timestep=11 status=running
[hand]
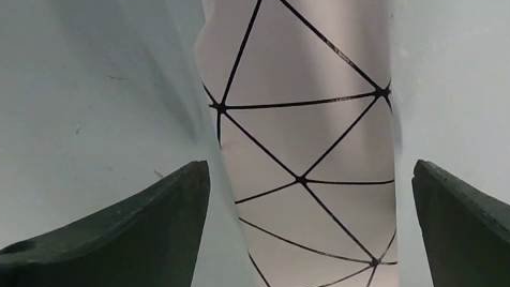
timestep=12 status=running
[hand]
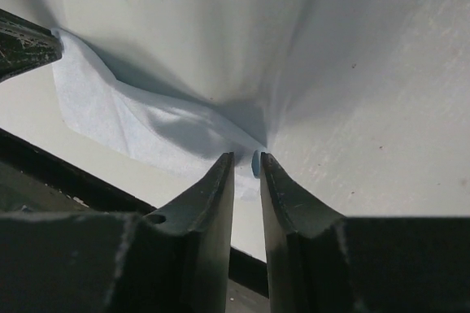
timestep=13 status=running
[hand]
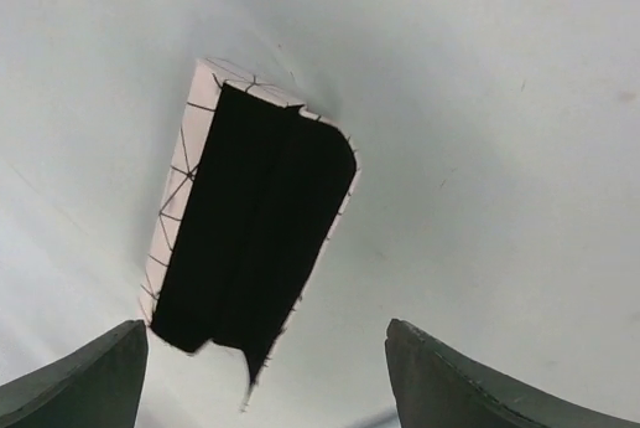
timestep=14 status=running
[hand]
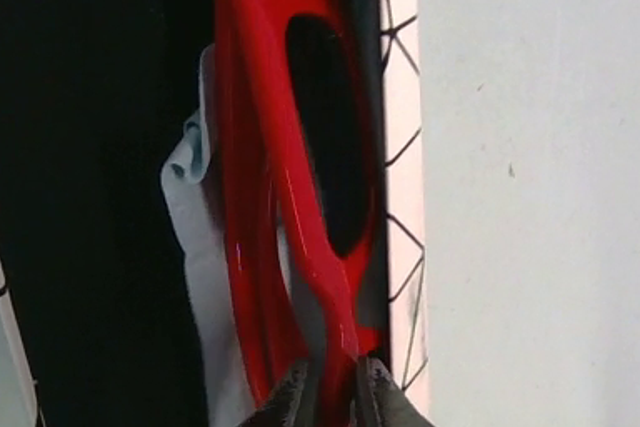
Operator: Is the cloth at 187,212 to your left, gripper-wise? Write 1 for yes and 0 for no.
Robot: 1
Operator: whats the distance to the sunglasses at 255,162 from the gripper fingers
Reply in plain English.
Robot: From the fingertips, the distance to the sunglasses at 255,162 comes to 5.2cm.
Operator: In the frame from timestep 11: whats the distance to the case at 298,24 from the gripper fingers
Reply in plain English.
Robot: Distance from the claw tips to the case at 298,24 is estimated at 6.1cm.
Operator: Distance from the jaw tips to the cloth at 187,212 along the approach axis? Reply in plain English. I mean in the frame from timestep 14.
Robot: The gripper's remaining advance to be level with the cloth at 187,212 is 1.5cm.
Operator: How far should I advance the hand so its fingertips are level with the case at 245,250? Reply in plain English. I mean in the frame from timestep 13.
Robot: Along where the gripper points, the separation between its tips and the case at 245,250 is 10.0cm.
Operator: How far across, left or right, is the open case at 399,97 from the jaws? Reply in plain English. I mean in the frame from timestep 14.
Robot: With respect to the gripper tips, the lateral displacement of the open case at 399,97 is 1.3cm right.
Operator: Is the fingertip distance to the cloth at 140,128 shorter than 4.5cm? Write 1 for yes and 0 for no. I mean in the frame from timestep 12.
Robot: 0
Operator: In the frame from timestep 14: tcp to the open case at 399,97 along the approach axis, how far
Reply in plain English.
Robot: Moving straight along its axis, the tool tip reaches the level of the open case at 399,97 after 3.9cm.
